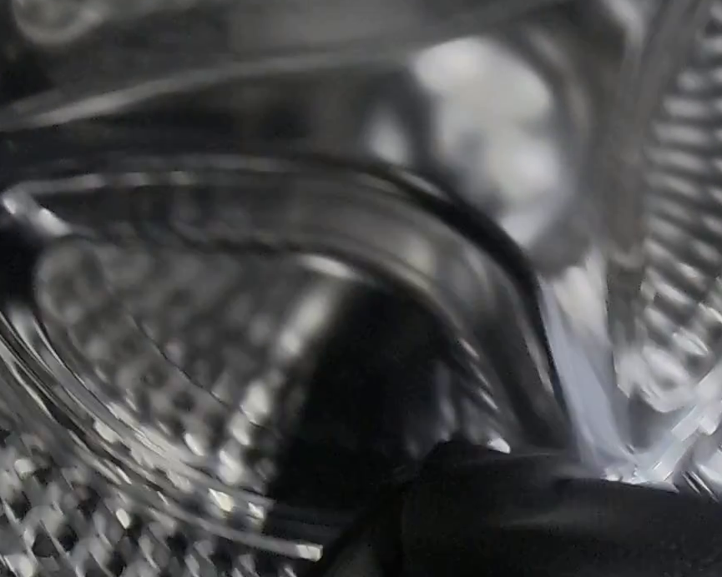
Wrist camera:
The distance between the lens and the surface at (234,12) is 14.9 centimeters.
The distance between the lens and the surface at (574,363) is 19.6 centimeters.
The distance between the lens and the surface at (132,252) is 19.3 centimeters.
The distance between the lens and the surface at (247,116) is 16.4 centimeters.
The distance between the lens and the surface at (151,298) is 19.9 centimeters.
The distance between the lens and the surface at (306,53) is 15.2 centimeters.
